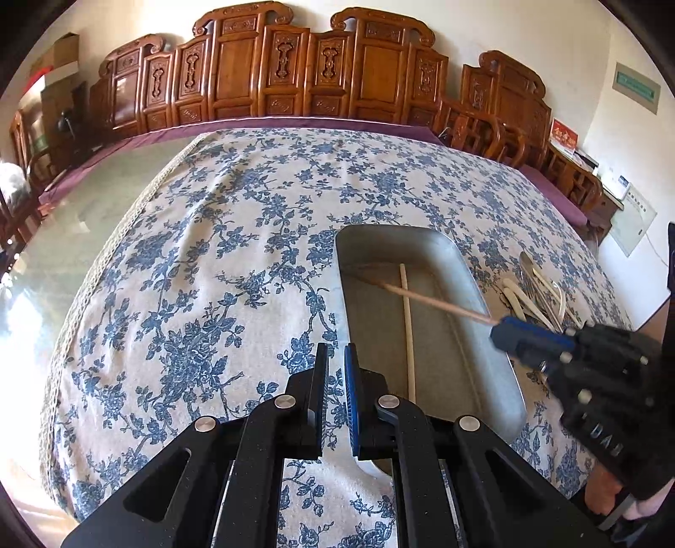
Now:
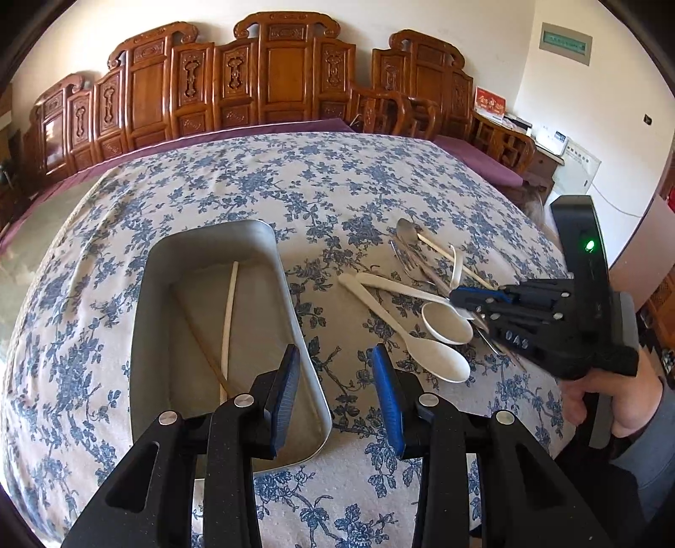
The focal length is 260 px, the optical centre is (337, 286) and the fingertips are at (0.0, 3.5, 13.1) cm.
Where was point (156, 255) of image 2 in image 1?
[341, 242]
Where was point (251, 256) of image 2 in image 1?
[414, 261]
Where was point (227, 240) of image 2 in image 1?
[400, 242]
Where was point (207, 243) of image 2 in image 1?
[382, 241]
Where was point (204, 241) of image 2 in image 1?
[384, 239]
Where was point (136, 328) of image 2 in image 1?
[339, 316]
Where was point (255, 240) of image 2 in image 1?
[427, 248]
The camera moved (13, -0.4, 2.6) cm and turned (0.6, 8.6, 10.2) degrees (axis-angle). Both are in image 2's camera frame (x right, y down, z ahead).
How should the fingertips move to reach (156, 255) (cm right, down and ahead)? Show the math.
In image 1: (341, 242)
Lens distortion: too large to triangulate
Estimated depth ≈ 19.8 cm
Right of the camera ≈ -16.8 cm
Down from the camera ≈ -2.9 cm
Offset = (right, down, depth) − fingertips = (-16.8, -2.9, 19.8) − (0.0, 3.5, 13.1) = (-16.8, -6.4, 6.7) cm
Between the fingers? no
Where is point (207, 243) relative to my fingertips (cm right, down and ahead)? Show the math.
In image 1: (382, 241)
Lens distortion: too large to triangulate
Estimated depth ≈ 23.2 cm
Right of the camera ≈ -12.8 cm
Down from the camera ≈ -4.3 cm
Offset = (right, down, depth) − fingertips = (-12.8, -4.3, 23.2) − (0.0, 3.5, 13.1) = (-12.8, -7.8, 10.1) cm
Between the fingers? no
